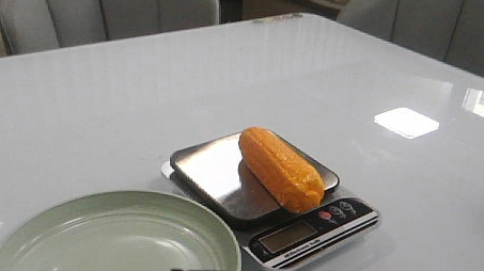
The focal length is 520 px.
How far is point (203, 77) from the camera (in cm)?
84.7
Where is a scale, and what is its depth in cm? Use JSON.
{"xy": [282, 240], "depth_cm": 47.4}
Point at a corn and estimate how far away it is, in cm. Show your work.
Pixel: (286, 175)
Edge pixels: (264, 185), (296, 152)
Span in pixels = √((296 - 264)² + (185 - 152)²) = 46 px
True span ≈ 4.5 cm
Distance = focal length × true span / span in pixels = 520 × 4.5 / 46 = 50.9 cm
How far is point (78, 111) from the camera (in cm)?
71.5
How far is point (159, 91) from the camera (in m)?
0.79
